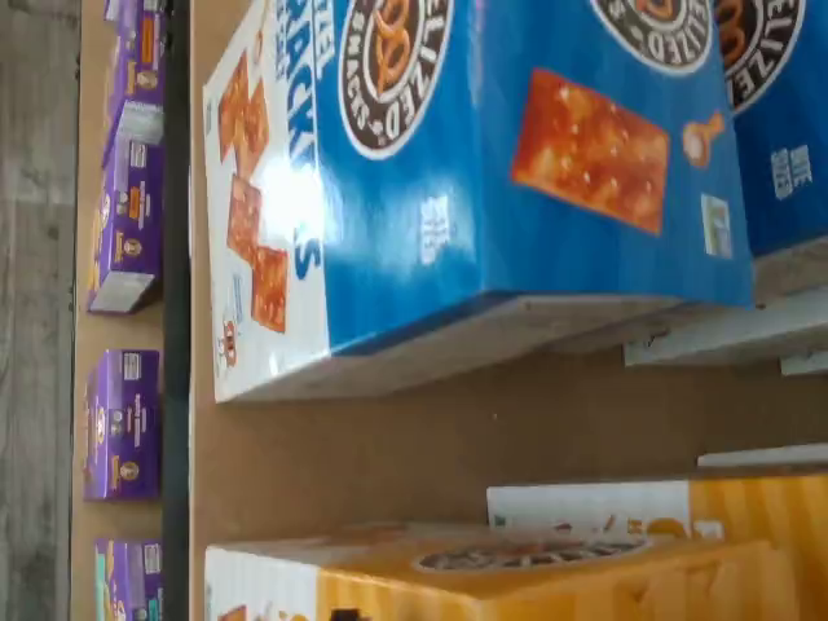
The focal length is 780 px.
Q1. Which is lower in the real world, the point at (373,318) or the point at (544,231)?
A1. point at (373,318)

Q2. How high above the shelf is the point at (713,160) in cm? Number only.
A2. 21.4

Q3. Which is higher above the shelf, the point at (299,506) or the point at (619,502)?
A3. point at (619,502)

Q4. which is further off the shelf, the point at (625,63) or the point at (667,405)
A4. point at (625,63)

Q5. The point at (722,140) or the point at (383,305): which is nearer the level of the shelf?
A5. point at (383,305)

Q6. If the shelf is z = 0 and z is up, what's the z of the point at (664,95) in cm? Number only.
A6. 21.7

